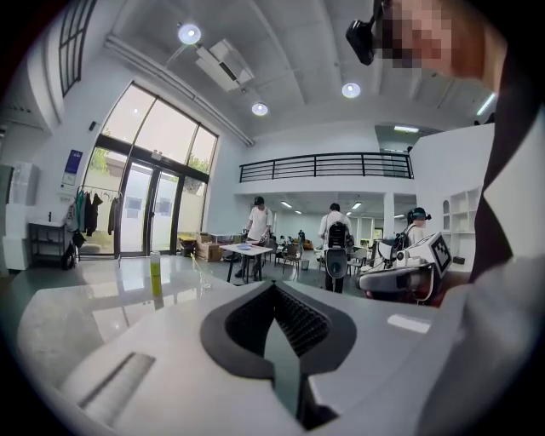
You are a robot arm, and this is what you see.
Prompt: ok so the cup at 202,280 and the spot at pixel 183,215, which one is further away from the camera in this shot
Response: spot at pixel 183,215

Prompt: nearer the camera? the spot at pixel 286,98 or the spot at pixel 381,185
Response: spot at pixel 381,185

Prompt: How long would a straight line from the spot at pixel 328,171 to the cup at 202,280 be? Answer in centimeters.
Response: 412

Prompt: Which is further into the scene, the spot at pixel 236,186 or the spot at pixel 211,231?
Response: spot at pixel 236,186

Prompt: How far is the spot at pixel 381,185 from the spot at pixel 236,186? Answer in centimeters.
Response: 491

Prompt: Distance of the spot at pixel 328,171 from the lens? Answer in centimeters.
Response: 368

